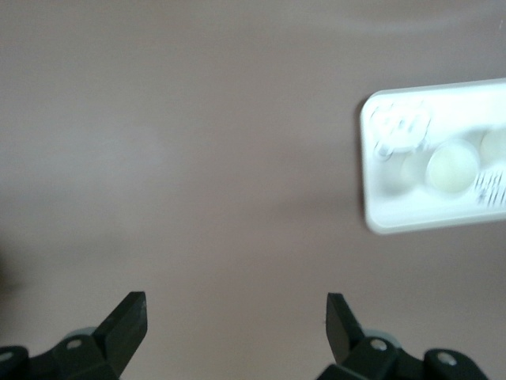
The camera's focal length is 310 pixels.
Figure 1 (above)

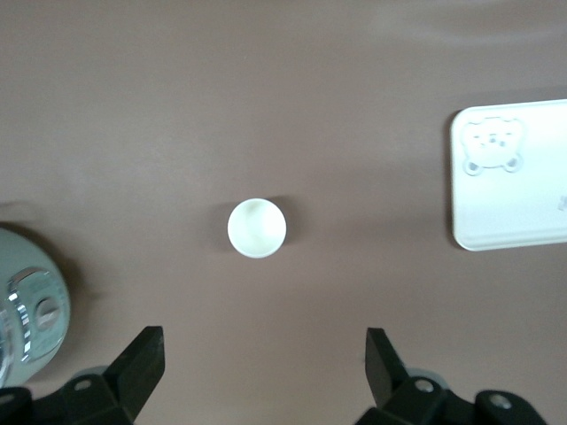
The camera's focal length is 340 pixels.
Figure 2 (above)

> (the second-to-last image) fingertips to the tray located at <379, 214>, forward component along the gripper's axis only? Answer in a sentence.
Counting only the direction the gripper points, the tray located at <379, 214> is ahead of the jaw tips by 0.341 metres.
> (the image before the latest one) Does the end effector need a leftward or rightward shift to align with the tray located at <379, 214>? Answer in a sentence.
To line up with the tray located at <379, 214>, the gripper must shift right.
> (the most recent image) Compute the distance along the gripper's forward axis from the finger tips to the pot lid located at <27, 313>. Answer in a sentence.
Counting only the direction the gripper points, the pot lid located at <27, 313> is ahead of the jaw tips by 0.255 metres.
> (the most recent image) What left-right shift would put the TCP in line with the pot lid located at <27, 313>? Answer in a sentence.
The arm's lateral step to align the jaws with the pot lid located at <27, 313> is 0.314 metres to the left.
